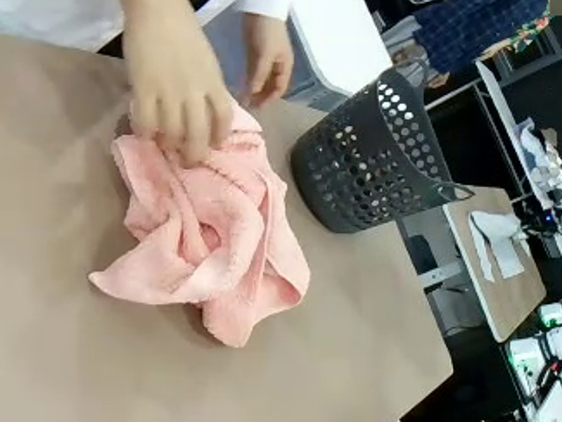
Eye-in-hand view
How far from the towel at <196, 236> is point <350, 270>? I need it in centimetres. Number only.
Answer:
46.4
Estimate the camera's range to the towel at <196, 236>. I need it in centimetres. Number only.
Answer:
64.1
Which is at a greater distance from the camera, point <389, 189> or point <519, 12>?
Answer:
point <519, 12>
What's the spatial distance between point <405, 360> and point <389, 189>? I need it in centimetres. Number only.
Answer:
33.0
